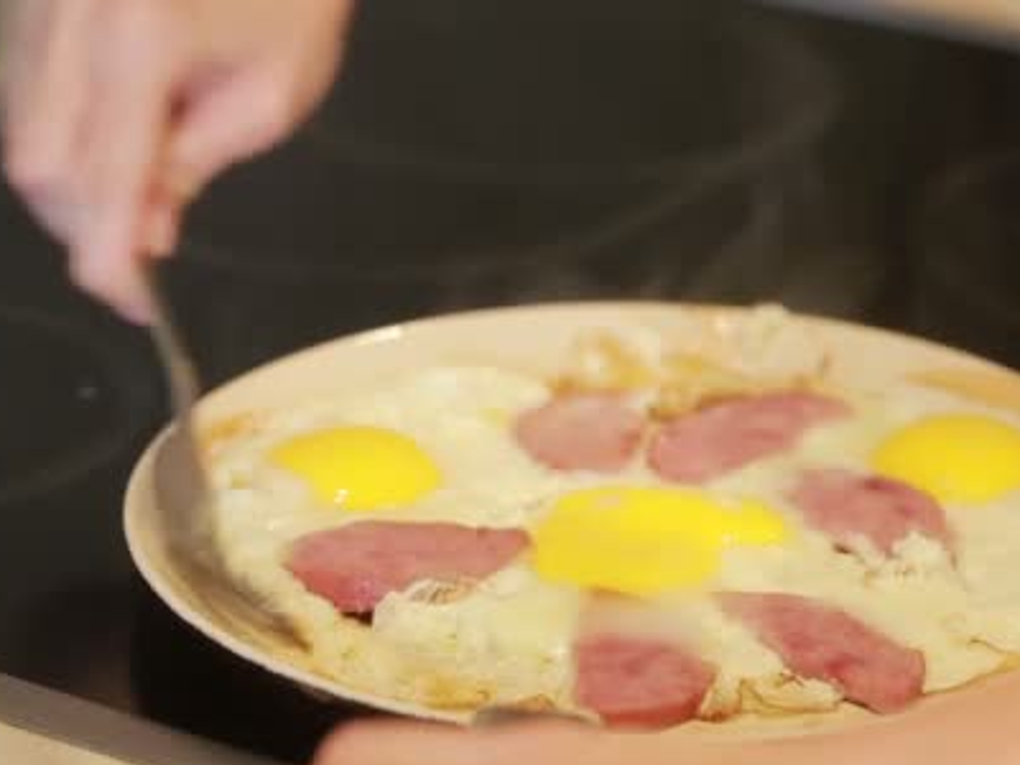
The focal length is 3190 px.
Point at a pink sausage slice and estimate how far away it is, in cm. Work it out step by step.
Position in the image: (396, 559)
Edge pixels: (289, 569), (526, 544)
Span in pixels = sqrt((526 - 289)^2 + (569 - 544)^2) = 238 px
Physical span ≈ 5.5 cm
Distance = focal length * physical span / span in pixels = 3190 * 5.5 / 238 = 73.7 cm
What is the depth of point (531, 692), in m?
0.688
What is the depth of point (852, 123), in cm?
100.1
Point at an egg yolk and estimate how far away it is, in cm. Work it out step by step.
Position in the image: (646, 536)
Edge pixels: (534, 546), (786, 526)
Span in pixels = sqrt((786 - 534)^2 + (546 - 526)^2) = 253 px
Physical span ≈ 5.9 cm
Distance = focal length * physical span / span in pixels = 3190 * 5.9 / 253 = 74.4 cm
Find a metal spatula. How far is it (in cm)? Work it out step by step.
Position in the image: (195, 490)
Edge pixels: (144, 271), (240, 628)
Span in pixels = sqrt((240 - 144)^2 + (628 - 271)^2) = 370 px
Physical span ≈ 8.5 cm
Distance = focal length * physical span / span in pixels = 3190 * 8.5 / 370 = 73.3 cm
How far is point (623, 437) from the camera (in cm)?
78.6
